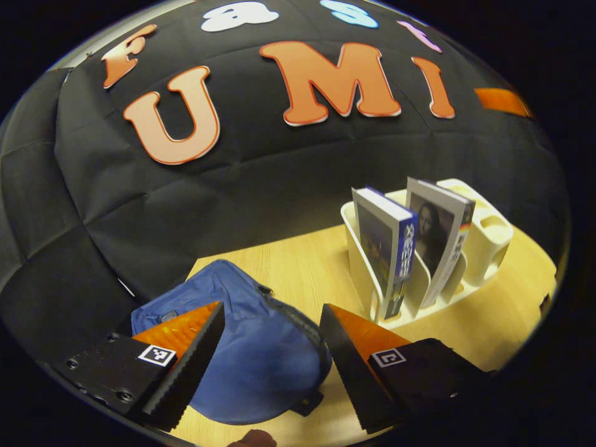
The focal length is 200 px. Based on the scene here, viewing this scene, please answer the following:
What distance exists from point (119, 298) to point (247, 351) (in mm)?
598

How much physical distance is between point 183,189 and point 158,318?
0.451m

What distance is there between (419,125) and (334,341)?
2.338 feet

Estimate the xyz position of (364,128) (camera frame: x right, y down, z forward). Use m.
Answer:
(0.206, -0.316, 0.505)

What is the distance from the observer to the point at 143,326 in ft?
0.848

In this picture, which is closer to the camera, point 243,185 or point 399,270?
point 399,270

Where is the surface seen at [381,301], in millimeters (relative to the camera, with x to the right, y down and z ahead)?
(124, 124, 248)

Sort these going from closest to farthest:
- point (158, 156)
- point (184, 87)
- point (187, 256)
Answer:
point (184, 87), point (158, 156), point (187, 256)

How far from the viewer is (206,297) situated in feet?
1.230

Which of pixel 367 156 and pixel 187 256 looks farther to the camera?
pixel 187 256

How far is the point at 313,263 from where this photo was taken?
557 mm

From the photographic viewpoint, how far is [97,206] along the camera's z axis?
0.422 metres

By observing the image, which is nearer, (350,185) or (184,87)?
(184,87)

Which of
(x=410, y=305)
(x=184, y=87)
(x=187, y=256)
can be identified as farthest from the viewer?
(x=187, y=256)

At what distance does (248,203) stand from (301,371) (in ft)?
1.763

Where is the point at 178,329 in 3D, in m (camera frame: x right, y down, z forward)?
(-0.067, 0.071, 0.085)

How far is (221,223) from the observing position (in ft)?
2.110

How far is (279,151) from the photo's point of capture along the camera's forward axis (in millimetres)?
520

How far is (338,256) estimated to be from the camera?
1.847 ft

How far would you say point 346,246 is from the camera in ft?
1.956

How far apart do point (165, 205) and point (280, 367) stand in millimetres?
645

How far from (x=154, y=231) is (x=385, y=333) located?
771 millimetres

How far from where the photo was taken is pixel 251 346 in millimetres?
261
